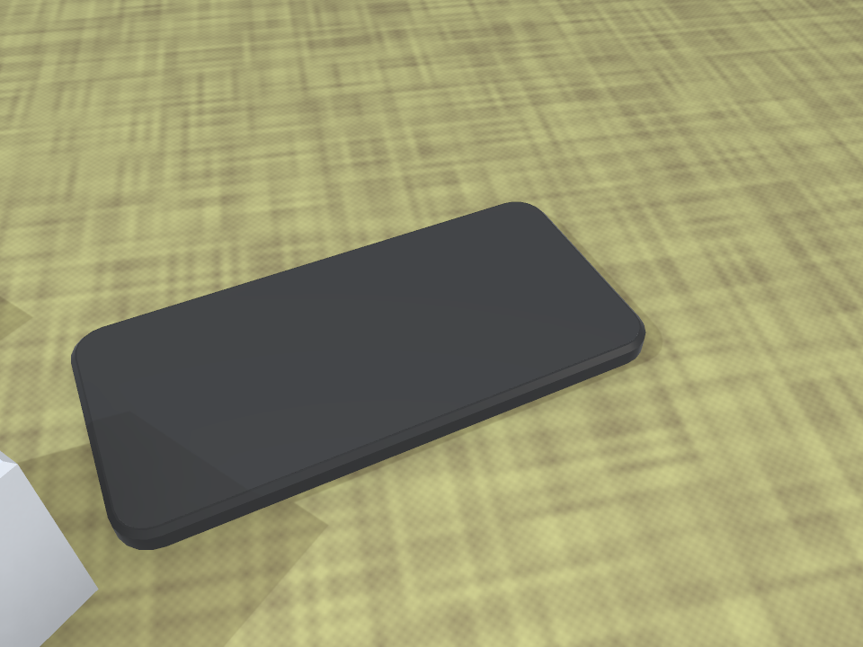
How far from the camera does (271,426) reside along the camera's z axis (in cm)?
20.6

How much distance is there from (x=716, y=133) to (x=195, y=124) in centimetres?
20.0

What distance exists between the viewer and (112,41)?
0.359 m

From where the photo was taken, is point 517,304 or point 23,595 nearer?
point 23,595

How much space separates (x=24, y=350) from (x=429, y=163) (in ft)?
0.486

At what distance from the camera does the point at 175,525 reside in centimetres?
18.8

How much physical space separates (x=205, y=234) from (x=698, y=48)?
0.231 meters

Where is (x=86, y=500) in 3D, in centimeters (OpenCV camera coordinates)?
(-8.5, 4.3, 20.0)

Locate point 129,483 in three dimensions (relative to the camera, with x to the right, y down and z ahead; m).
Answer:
(-0.072, 0.038, 0.194)

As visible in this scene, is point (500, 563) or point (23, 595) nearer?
point (23, 595)

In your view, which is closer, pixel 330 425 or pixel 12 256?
pixel 330 425

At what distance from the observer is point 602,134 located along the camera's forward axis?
311 millimetres

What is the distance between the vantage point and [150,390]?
0.214 m

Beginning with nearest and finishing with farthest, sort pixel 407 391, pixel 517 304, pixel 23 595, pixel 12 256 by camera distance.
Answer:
pixel 23 595 → pixel 407 391 → pixel 517 304 → pixel 12 256

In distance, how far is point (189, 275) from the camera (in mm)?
256

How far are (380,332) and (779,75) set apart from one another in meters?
0.223

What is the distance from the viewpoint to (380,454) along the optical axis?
0.671ft

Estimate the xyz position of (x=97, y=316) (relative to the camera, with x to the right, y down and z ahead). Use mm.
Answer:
(-100, -2, 243)

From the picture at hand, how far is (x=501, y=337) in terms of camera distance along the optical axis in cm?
22.7

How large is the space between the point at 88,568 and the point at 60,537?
27mm

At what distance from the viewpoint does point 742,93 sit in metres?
0.332

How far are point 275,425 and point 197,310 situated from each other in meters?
0.049

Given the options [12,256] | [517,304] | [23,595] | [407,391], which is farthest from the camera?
[12,256]
